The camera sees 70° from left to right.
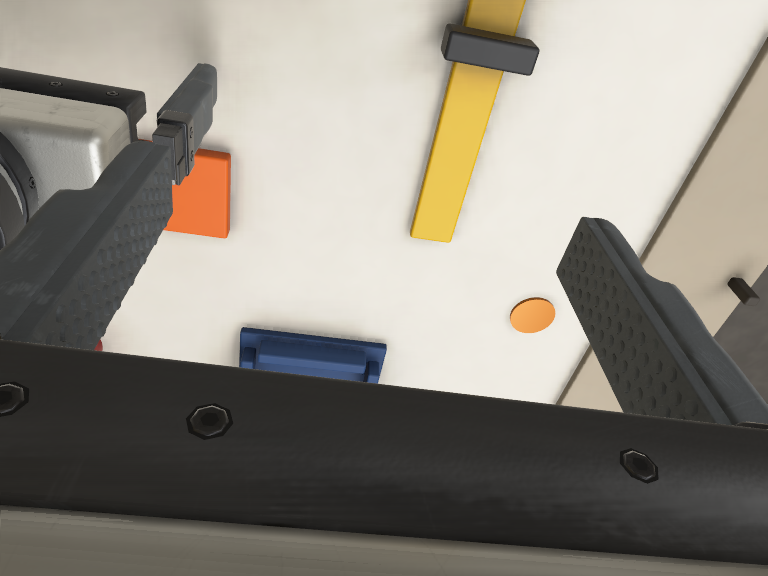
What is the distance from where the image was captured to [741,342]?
152.8cm

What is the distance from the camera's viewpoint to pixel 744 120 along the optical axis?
1.104ft

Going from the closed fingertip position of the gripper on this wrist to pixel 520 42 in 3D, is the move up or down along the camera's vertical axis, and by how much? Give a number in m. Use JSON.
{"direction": "up", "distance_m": 0.111}

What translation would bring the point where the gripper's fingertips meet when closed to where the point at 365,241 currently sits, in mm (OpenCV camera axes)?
(-12, -13, 243)

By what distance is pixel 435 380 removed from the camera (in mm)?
488

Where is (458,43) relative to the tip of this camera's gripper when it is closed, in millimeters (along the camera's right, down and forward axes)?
(40, -108, 135)

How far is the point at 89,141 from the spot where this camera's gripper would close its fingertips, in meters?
0.108

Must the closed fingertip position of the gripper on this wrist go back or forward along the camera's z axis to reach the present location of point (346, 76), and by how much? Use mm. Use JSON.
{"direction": "forward", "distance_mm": 171}

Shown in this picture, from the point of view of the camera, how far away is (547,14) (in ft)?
0.997

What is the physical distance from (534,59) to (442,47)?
5.0 cm

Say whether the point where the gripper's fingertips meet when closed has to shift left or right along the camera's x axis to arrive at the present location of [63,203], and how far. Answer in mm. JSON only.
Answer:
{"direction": "left", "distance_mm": 62}

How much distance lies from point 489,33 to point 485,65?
18 mm

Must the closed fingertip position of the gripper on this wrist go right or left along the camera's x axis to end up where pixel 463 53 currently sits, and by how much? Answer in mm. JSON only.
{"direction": "right", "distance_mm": 43}

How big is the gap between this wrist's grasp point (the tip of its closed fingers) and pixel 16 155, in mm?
128

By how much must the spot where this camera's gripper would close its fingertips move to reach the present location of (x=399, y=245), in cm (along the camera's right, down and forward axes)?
(1.2, -1.0, 24.6)

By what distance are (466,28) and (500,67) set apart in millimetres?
28

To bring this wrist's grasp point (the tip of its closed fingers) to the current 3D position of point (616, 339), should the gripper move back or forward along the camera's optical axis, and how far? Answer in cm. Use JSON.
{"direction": "back", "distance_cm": 2.4}

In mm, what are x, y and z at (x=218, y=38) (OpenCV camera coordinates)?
(-93, -141, 307)

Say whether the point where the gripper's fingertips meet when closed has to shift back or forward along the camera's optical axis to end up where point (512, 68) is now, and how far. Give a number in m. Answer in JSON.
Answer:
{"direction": "forward", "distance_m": 0.144}

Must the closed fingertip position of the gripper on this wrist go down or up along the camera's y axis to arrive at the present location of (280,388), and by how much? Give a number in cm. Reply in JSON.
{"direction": "down", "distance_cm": 3.2}
